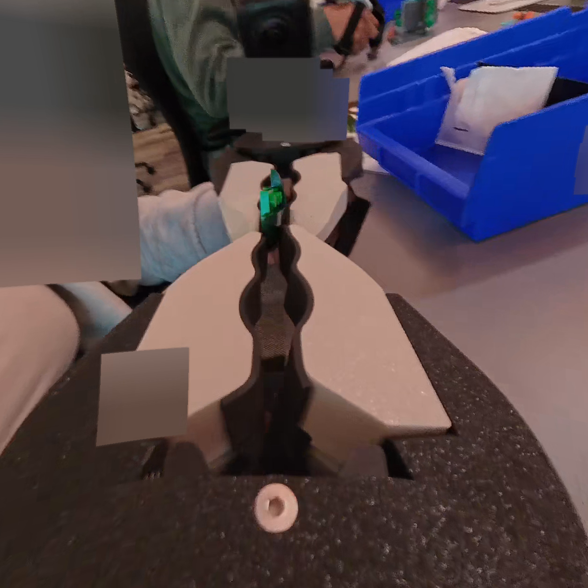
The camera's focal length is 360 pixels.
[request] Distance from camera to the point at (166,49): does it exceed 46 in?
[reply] no
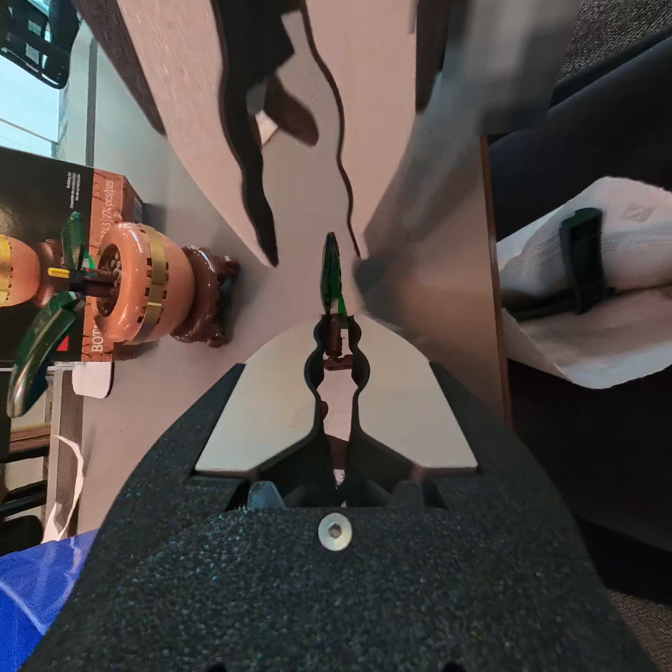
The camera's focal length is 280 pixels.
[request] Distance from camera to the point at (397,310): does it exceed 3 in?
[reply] yes
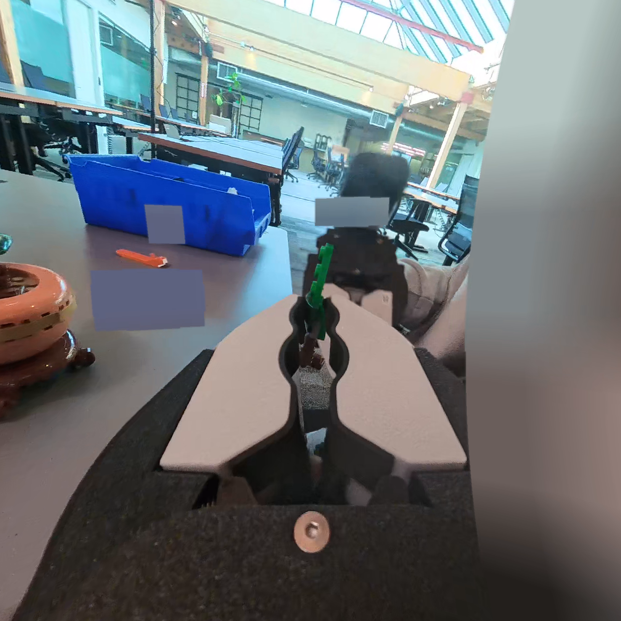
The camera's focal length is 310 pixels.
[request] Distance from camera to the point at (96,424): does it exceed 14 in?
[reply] no
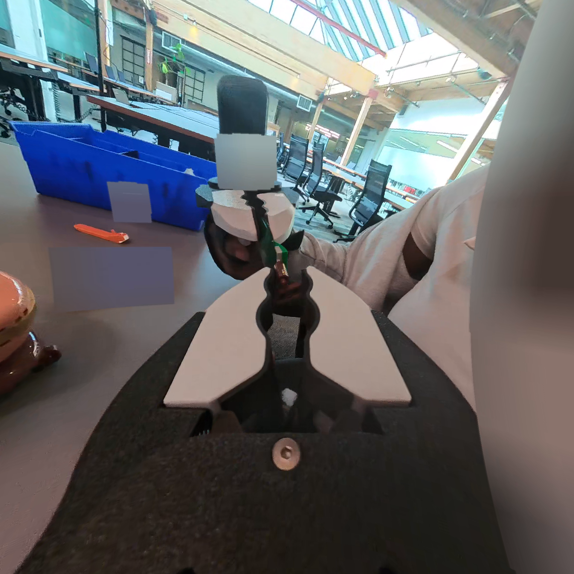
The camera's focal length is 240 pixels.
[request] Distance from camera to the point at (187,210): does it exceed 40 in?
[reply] no
